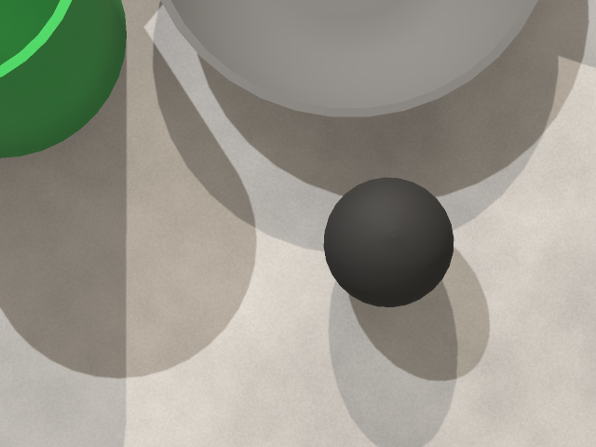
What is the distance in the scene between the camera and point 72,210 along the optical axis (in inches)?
17.46

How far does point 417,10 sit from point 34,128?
139 mm

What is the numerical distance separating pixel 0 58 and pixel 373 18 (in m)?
0.132

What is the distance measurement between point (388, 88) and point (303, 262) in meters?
0.066

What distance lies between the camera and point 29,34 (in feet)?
1.468

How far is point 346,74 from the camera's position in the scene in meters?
0.439

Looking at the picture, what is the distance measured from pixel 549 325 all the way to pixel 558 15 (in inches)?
4.34

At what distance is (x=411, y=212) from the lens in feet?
1.322

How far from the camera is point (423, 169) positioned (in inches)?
17.56

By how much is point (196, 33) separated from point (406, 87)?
0.073 m

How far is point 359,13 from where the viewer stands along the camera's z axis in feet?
1.473

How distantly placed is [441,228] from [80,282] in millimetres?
127

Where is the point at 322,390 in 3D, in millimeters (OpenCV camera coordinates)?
(8, 57, 436)

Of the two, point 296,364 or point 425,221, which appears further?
point 296,364

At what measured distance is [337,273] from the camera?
1.354 feet

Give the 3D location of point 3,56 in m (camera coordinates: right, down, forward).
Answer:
(-0.103, -0.058, 0.446)

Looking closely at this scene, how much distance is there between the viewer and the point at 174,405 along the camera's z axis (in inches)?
17.12

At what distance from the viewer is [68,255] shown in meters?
0.441

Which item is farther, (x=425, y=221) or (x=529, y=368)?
(x=529, y=368)

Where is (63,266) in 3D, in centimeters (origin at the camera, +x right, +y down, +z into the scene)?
(-8.1, 1.5, 44.1)

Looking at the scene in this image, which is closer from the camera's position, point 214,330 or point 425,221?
point 425,221
